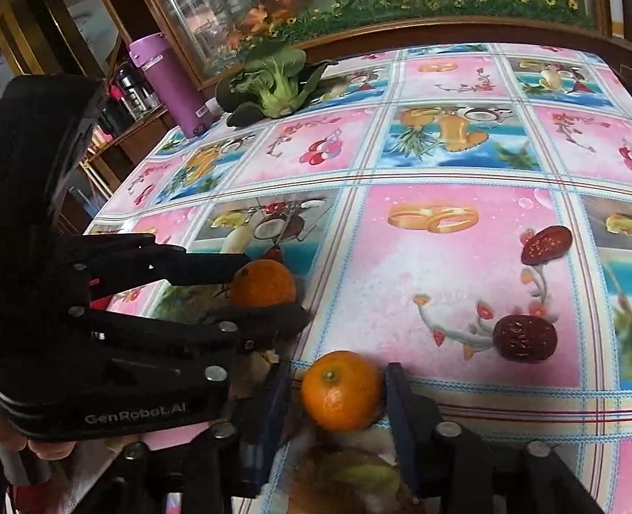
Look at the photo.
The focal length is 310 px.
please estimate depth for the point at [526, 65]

27.4 cm.

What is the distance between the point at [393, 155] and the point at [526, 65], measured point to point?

27.8 cm.

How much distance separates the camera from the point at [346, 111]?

31.6 cm.

